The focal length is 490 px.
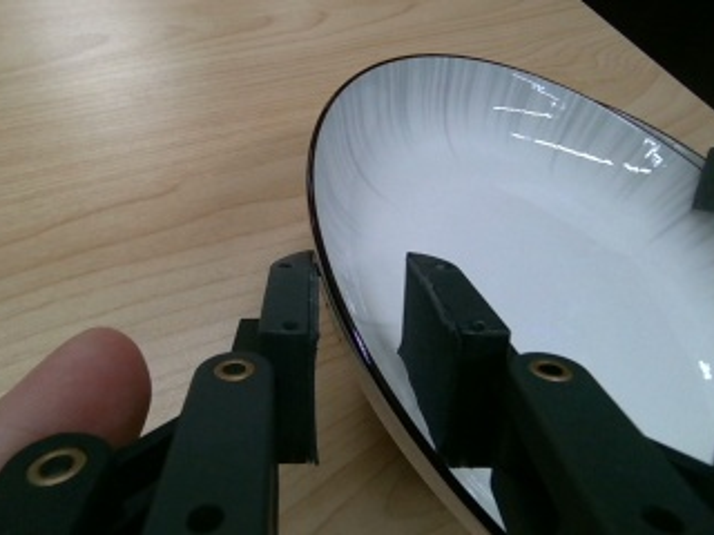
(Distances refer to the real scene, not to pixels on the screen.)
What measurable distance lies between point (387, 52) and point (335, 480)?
8.72 inches

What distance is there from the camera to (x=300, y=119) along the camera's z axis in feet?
0.713

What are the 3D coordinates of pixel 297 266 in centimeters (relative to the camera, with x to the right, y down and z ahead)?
(-1.2, 0.0, 9.4)

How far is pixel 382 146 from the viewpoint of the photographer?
6.79 inches

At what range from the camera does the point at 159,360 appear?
0.143m

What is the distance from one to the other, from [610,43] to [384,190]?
0.278 meters

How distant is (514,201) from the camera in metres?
0.204

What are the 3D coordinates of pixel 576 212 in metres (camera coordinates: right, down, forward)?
(0.091, -0.023, 0.208)

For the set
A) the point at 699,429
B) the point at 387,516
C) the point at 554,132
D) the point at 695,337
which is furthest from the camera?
the point at 554,132

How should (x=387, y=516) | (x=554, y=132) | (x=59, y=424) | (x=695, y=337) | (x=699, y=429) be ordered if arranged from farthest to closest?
(x=554, y=132) > (x=695, y=337) > (x=699, y=429) > (x=387, y=516) > (x=59, y=424)

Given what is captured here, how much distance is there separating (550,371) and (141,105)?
188 mm

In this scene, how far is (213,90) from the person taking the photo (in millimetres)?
212

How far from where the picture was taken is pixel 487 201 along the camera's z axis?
199 mm

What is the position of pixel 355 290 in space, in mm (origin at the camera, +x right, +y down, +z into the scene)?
(-1, 7, 135)

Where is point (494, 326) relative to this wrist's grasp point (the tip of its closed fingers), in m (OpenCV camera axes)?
(0.020, 0.001, -0.038)

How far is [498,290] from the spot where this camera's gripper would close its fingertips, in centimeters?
8.6

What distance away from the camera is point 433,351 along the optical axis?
8.4cm

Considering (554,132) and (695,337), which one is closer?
(695,337)

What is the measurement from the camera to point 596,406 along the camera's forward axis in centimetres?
6.4

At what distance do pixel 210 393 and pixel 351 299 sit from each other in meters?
0.069

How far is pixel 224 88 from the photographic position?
215 mm

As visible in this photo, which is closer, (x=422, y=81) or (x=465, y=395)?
(x=465, y=395)

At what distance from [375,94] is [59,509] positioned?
0.492 ft

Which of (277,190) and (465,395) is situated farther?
(277,190)

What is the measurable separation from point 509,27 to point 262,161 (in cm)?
21.9

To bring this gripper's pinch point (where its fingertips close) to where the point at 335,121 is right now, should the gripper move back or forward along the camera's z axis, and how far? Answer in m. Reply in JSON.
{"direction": "forward", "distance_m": 0.032}

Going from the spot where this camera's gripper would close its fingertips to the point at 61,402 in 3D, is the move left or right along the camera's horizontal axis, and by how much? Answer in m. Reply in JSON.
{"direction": "left", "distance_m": 0.044}
